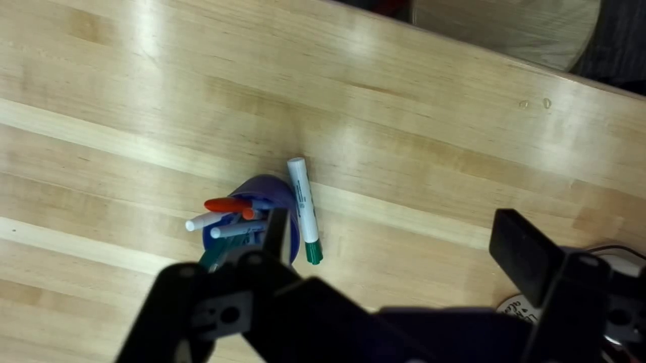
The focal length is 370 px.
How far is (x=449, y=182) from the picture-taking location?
39.9 centimetres

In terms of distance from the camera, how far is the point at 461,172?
395 millimetres

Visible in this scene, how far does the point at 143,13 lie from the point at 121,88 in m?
0.076

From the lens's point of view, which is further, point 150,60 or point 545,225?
point 545,225

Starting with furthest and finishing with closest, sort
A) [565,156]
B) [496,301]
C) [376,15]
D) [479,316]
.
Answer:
[496,301] → [565,156] → [376,15] → [479,316]

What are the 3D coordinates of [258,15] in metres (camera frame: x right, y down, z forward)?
(-0.062, -0.159, 0.354)

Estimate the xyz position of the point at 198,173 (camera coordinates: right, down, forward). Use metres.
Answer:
(-0.134, -0.009, 0.397)

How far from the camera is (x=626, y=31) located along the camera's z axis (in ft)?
3.596

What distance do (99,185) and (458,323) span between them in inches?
16.34

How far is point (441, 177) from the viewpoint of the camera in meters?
0.397

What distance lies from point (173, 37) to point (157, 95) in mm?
59

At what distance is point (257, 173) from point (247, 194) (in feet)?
0.268

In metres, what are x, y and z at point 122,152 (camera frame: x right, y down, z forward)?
(-0.211, -0.031, 0.390)

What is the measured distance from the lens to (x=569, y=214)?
409 millimetres

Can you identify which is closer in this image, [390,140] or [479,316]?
[479,316]

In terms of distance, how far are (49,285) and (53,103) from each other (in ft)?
0.702

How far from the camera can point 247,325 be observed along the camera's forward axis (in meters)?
0.115

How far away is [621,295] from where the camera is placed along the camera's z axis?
0.109 metres

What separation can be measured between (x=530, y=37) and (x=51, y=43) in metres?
0.649

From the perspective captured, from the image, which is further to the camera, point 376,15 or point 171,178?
point 171,178

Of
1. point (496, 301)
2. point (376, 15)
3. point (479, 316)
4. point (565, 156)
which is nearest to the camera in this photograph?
point (479, 316)

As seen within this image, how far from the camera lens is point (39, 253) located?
1.383 feet

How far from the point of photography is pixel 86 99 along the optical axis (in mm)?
375
